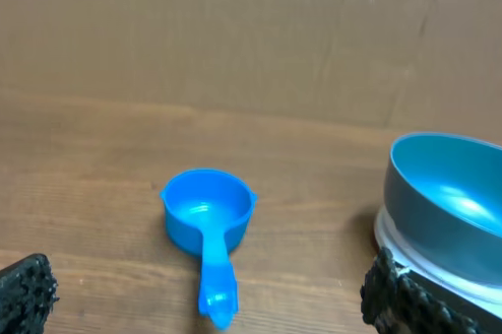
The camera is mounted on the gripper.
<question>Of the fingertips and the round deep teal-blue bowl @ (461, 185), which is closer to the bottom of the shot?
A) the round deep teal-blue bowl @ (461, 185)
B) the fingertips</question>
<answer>B) the fingertips</answer>
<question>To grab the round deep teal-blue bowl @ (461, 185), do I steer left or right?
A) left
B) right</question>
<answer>B) right</answer>
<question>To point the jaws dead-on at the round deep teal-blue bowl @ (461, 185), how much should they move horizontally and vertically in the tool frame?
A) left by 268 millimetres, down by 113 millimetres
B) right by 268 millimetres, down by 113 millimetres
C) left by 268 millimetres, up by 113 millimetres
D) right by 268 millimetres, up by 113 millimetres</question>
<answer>B) right by 268 millimetres, down by 113 millimetres</answer>
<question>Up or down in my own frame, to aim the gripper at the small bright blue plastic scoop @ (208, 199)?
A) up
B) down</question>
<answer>B) down</answer>
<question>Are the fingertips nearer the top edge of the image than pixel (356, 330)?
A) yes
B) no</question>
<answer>A) yes</answer>
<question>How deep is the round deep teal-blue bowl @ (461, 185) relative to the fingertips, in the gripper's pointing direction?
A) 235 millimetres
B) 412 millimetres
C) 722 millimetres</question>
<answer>A) 235 millimetres</answer>
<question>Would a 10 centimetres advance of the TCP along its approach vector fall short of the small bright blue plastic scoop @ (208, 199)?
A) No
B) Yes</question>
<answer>B) Yes</answer>
